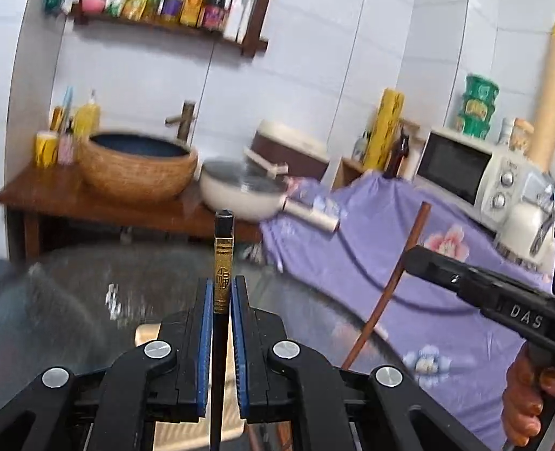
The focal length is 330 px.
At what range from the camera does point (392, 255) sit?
3.366ft

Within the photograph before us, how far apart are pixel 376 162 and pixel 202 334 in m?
1.379

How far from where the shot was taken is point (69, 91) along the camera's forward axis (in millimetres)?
976

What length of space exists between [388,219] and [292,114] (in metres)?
0.591

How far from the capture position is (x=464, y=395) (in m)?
0.648

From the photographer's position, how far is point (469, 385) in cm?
65.9

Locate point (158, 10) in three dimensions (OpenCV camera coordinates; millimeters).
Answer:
(-389, -751, 926)

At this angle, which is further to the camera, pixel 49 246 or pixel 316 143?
pixel 316 143

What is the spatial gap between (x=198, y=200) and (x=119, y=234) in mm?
342

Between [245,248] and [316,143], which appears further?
[316,143]

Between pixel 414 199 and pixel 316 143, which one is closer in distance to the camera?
pixel 414 199

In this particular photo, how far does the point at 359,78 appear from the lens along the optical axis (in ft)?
4.522

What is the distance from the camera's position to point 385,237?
1.080 meters

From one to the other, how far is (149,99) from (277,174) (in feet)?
1.869

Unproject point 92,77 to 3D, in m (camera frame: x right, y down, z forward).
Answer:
(-0.675, -0.551, 1.004)

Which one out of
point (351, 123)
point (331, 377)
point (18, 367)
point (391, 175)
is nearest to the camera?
point (331, 377)

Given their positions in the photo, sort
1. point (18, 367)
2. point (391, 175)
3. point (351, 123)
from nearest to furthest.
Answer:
point (18, 367) < point (391, 175) < point (351, 123)

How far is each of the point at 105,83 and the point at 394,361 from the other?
4.129 ft

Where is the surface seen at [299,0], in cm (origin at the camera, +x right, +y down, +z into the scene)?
(12.8, -91.1, 113.8)

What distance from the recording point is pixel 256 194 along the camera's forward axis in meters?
0.943

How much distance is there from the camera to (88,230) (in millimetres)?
1056

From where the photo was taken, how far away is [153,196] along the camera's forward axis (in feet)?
2.933

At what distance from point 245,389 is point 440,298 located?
3.015 feet
